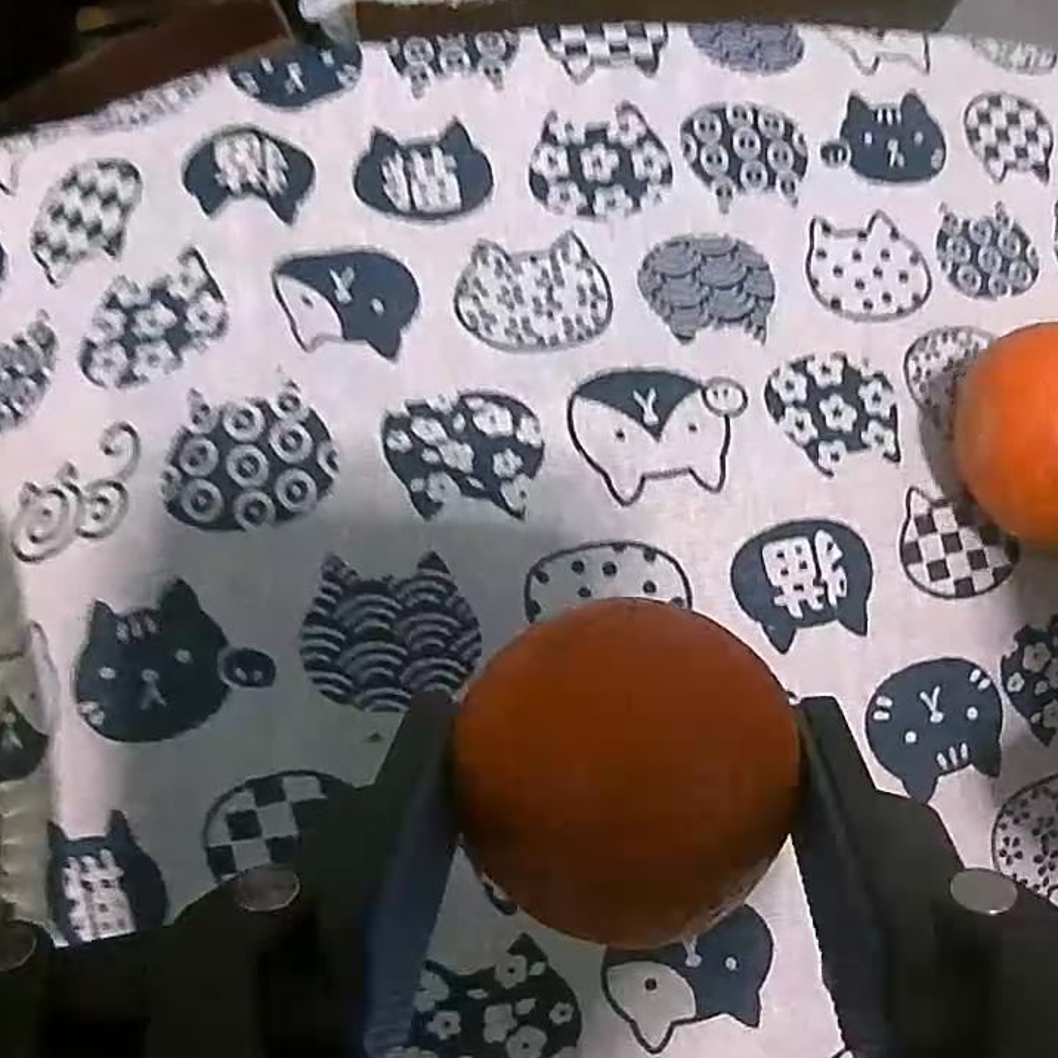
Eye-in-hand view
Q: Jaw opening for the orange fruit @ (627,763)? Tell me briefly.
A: For the orange fruit @ (627,763), the width is 4.1 centimetres.
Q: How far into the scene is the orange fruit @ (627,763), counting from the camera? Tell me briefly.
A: The depth of the orange fruit @ (627,763) is 9.3 centimetres.
